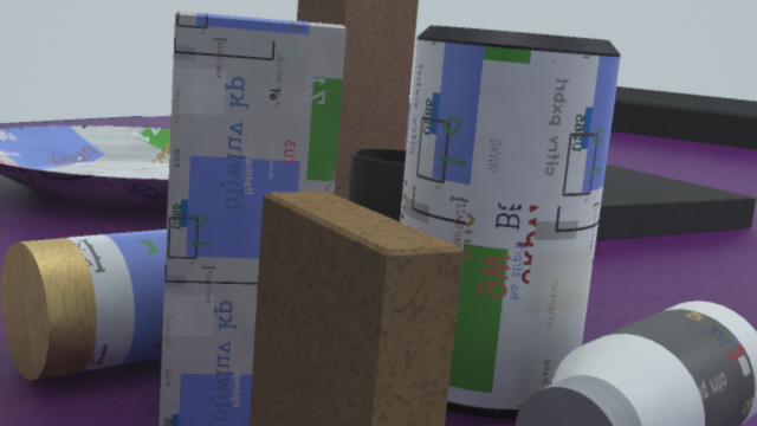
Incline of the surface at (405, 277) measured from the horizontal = 90°
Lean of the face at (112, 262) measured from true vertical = 52°
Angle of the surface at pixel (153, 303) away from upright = 11°
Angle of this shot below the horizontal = 11°
